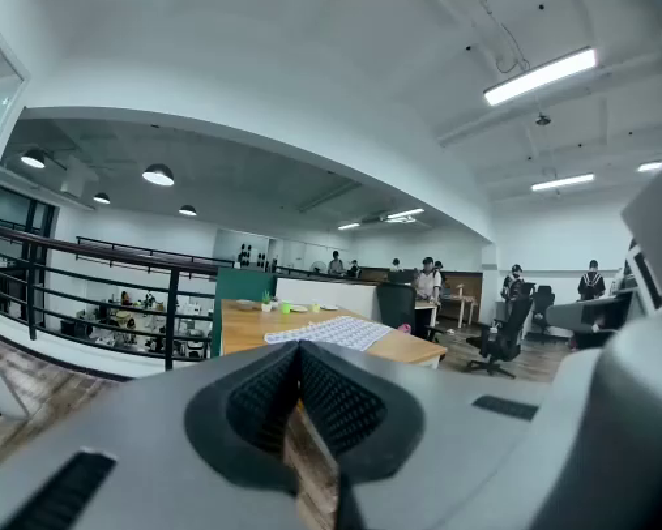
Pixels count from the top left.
Does the point at (371, 131) sit beyond the 1 metre mark from the camera?
Answer:
Yes.
What's the camera depth reading for the point at (281, 105)? [m] Digits only.
Answer:
1.44
Say the depth of the towel near (332, 333). [m] Digits only.
Answer:
0.97
Pick the nearer of the point at (435, 149) and the point at (383, 317).
Answer:
point at (383, 317)
Which is nearer to the camera, would you say: the point at (289, 296) or the point at (388, 109)?
Answer:
point at (289, 296)
Tell me how far into the scene the point at (149, 101) sits, measured from the camera. [m] Digits only.
Answer:
0.83
